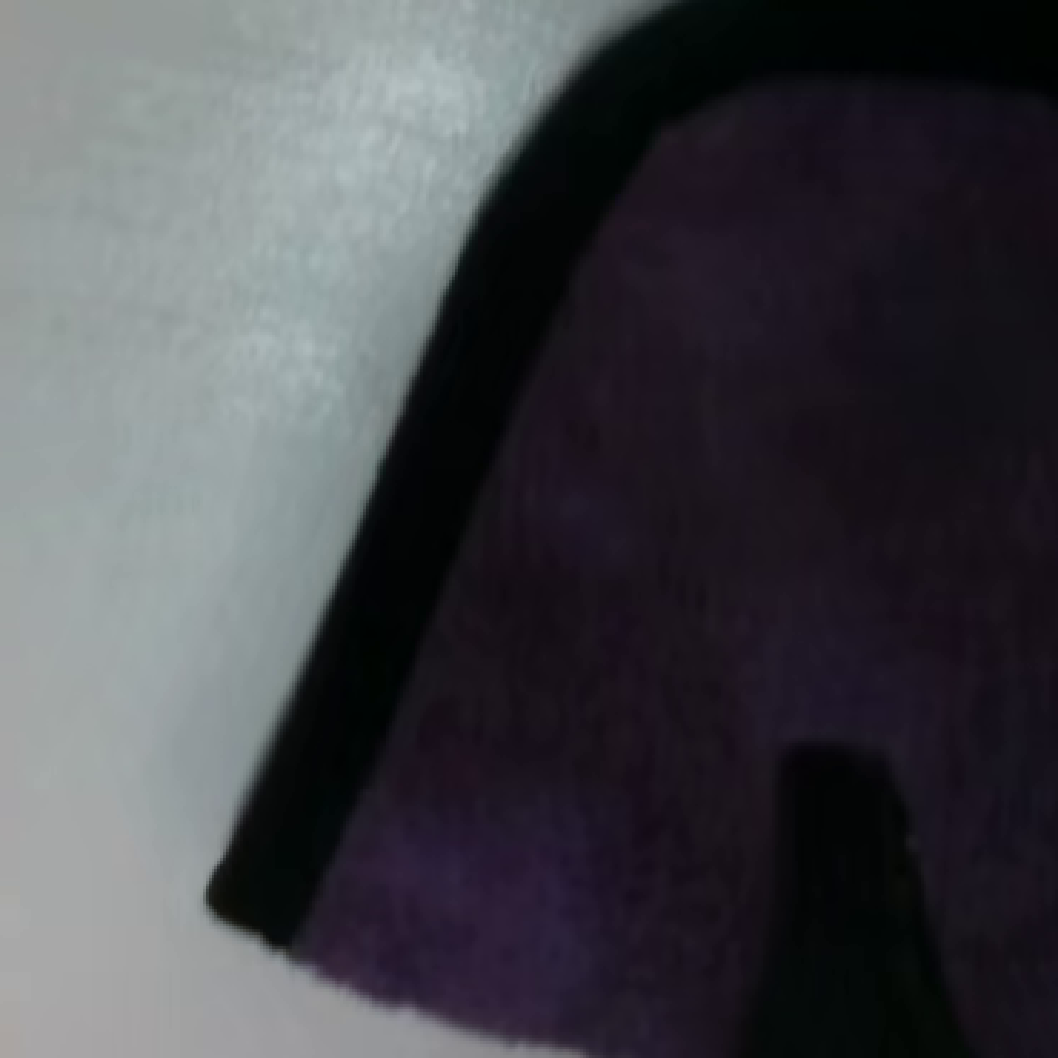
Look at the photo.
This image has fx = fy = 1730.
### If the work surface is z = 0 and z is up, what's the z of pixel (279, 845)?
0.0 cm.

